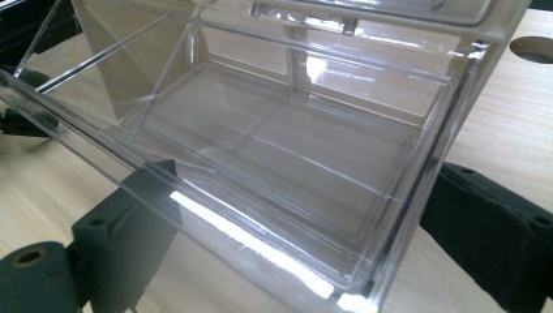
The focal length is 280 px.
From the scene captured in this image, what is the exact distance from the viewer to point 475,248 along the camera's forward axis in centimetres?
7.5

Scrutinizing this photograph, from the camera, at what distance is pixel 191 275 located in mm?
178

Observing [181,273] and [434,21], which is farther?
[181,273]

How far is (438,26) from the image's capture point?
0.088m

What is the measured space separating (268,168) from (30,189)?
0.675 ft

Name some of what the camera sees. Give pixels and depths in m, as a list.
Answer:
- drawer [274, 171]: 0.217 m

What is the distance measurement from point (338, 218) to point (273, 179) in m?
0.055

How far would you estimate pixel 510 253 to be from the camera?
0.066m

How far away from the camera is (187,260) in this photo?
0.606 feet

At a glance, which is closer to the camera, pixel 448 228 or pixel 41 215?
pixel 448 228

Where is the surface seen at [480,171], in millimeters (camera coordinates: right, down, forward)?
(145, 11, 200)

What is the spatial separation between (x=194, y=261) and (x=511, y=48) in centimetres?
37.2

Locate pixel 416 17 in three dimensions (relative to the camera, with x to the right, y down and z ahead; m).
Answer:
(0.039, -0.038, 0.078)

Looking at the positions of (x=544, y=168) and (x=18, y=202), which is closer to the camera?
(x=544, y=168)

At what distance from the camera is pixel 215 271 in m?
0.178

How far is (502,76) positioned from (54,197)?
40.9 cm

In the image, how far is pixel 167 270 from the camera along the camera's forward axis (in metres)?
0.182

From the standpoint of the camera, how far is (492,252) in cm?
7.1
